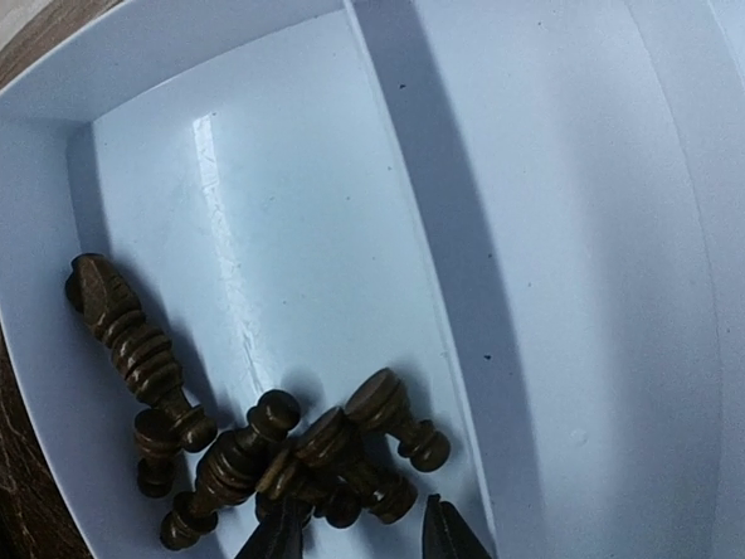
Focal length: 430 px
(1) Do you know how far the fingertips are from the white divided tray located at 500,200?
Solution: 8.4 centimetres
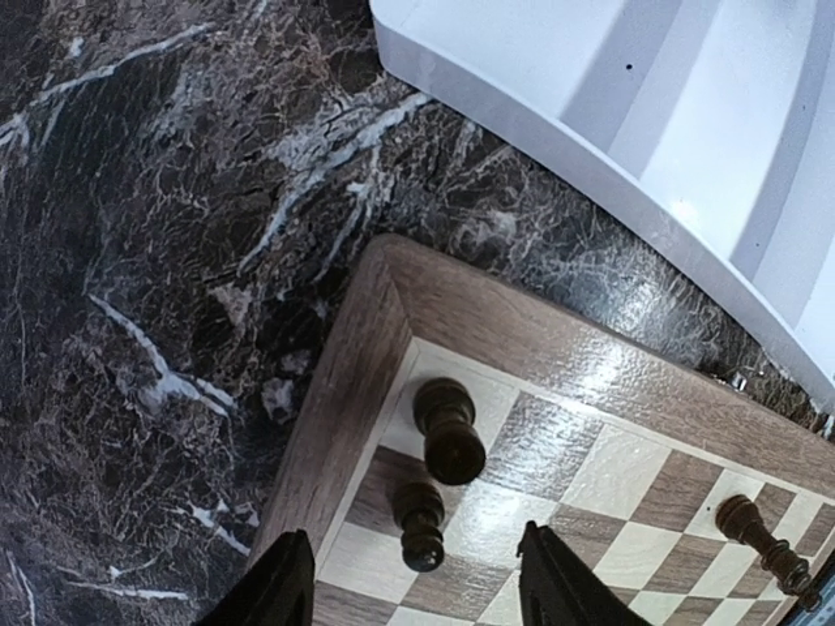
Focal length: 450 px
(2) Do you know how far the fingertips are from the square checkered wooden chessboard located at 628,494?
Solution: 8.1 centimetres
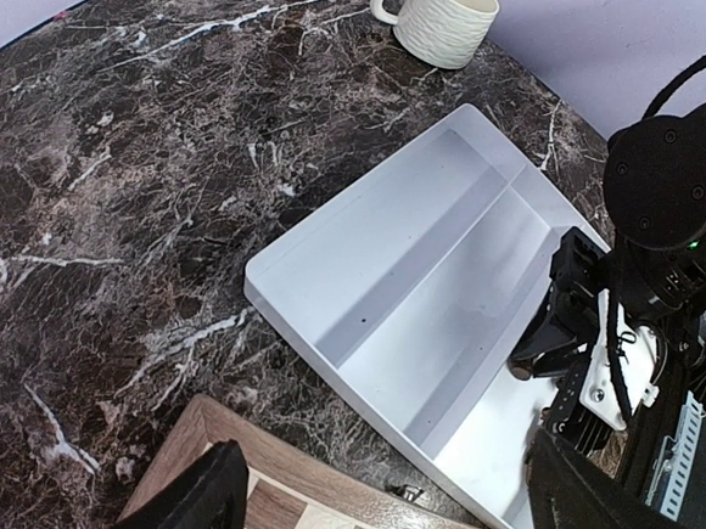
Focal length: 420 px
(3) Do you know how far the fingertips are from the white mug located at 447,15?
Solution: 41.3 centimetres
